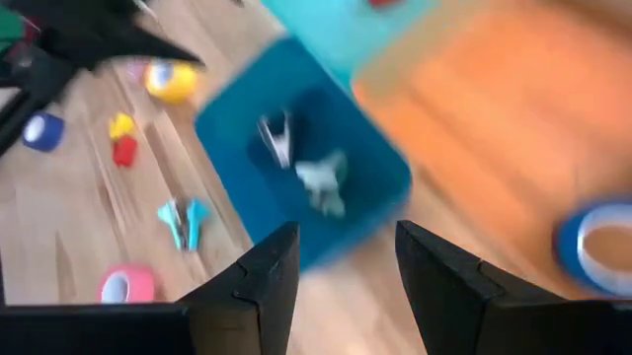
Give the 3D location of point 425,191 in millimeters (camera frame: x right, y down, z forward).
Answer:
(86, 12, 267)

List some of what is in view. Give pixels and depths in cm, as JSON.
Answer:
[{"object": "blue tape roll", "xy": [592, 246], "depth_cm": 19.6}]

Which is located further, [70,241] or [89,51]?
[70,241]

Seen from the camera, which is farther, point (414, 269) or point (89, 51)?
point (89, 51)

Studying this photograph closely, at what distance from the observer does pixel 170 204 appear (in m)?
0.35

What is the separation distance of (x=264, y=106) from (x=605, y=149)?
28.9cm

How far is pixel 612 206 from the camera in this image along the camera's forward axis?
19.3 centimetres

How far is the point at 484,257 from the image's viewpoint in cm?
23.7

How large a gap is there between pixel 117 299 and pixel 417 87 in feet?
1.26

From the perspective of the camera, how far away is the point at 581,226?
19.7 centimetres

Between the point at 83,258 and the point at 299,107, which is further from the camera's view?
the point at 83,258

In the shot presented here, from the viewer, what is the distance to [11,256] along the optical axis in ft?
1.58

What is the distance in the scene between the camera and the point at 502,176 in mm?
246

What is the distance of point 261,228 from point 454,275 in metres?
0.21

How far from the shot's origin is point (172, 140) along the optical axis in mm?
408

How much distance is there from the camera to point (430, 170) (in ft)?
0.88

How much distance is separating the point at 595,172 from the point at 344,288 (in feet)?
0.68

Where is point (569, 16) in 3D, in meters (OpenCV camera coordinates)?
(0.200, -0.131, 0.255)
